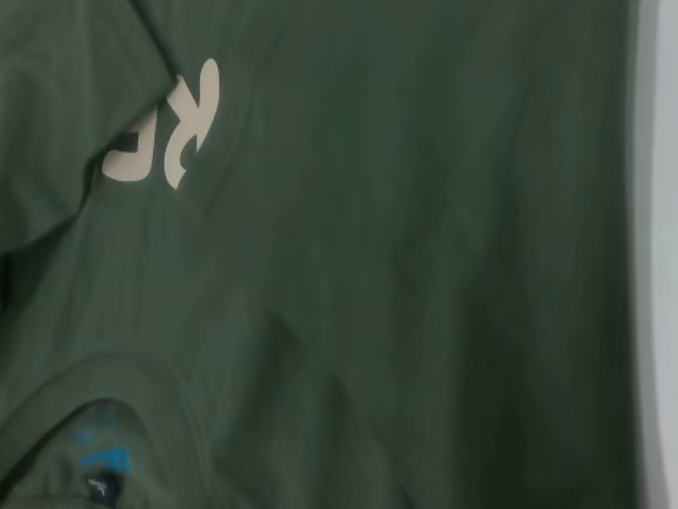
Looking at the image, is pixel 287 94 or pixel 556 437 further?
pixel 287 94

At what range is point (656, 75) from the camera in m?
0.227

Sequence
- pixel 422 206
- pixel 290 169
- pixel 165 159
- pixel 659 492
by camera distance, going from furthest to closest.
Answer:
pixel 165 159 > pixel 290 169 > pixel 422 206 > pixel 659 492

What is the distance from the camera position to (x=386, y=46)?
28.3 cm

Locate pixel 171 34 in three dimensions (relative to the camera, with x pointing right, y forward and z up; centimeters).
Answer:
(-7.1, 37.6, 9.3)

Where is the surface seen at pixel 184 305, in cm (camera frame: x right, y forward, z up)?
(-6.0, 34.5, -2.0)

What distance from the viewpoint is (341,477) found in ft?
0.908

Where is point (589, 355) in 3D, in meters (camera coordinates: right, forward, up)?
(0.063, 0.228, -0.025)

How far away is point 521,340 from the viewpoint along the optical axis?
0.237 metres

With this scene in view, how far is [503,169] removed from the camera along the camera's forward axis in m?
0.245

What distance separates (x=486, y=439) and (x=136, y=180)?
8.12 inches

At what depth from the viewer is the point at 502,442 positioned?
0.780 ft

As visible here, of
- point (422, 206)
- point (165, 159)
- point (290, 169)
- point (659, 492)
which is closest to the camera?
point (659, 492)

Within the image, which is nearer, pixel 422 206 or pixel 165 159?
pixel 422 206

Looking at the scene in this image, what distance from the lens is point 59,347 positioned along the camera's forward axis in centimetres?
40.3

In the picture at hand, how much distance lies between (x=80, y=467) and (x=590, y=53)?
0.886 ft

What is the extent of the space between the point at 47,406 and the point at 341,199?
0.197 meters

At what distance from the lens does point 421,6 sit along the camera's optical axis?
27.4 centimetres

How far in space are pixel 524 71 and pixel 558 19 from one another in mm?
15

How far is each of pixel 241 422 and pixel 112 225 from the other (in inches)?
4.87

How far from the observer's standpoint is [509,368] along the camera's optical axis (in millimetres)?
239
